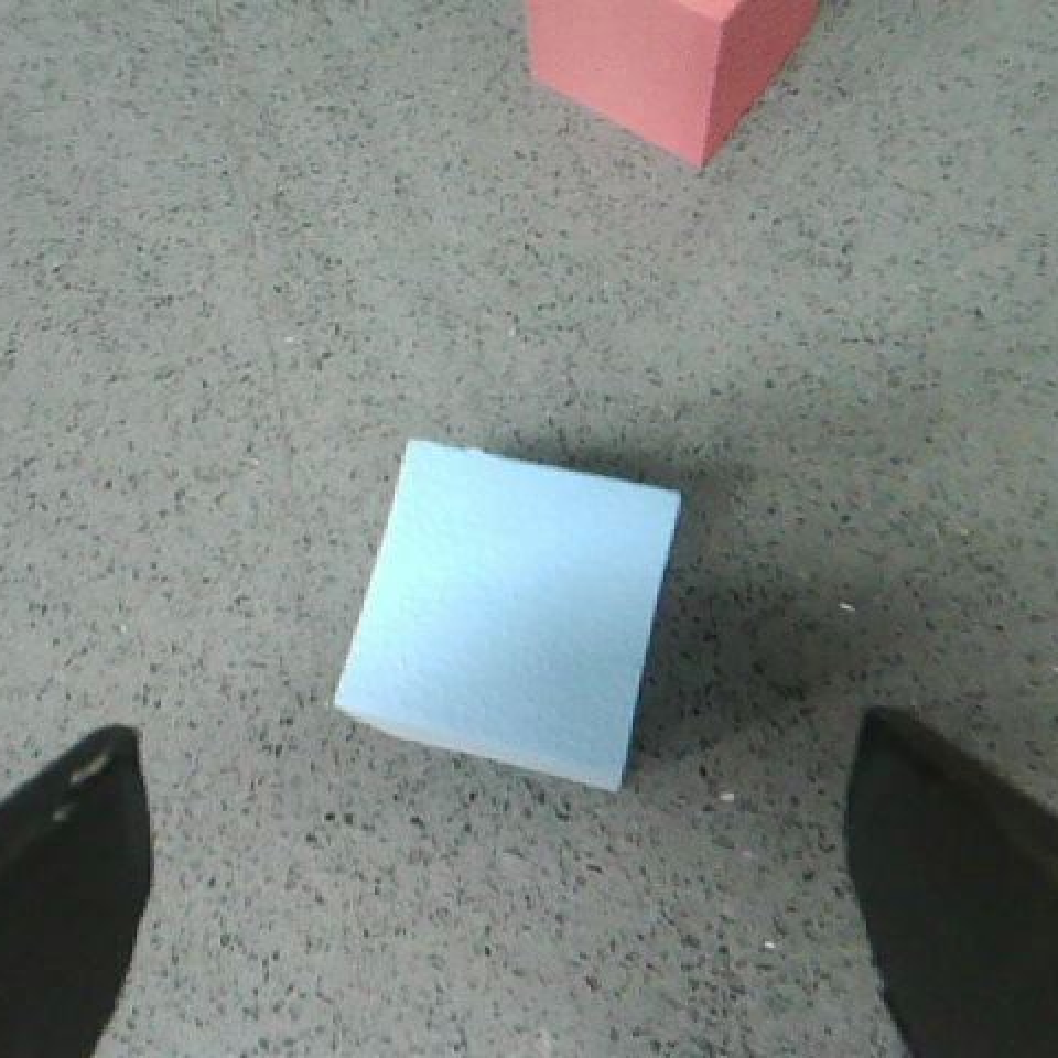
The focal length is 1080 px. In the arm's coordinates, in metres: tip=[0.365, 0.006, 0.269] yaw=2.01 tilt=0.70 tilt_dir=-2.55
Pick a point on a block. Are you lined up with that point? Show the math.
Block: pixel (499, 644)
Spot straight below the gripper: (610, 842)
Error right in the picture ≈ -0.017 m
Error up in the picture ≈ 0.038 m
Picture right, in the arm's axes = (cos(yaw), sin(yaw)) = (cos(2.01), sin(2.01)) = (-0.425, 0.905)
Picture up, in the arm's axes = (-sin(yaw), cos(yaw)) = (-0.905, -0.425)
Move = error right × picture right + error up × picture up = -0.017 × (-0.425, 0.905) + 0.038 × (-0.905, -0.425) = (-0.027, -0.032) m
Goal = tip + move = (0.365, 0.006) + (-0.027, -0.032) = (0.338, -0.026) m
Length of the move = √((-0.027)² + (-0.032)²) = 0.042 m
Lined up (within 0.02 m)? 0.042 ≥ 0.02, so no
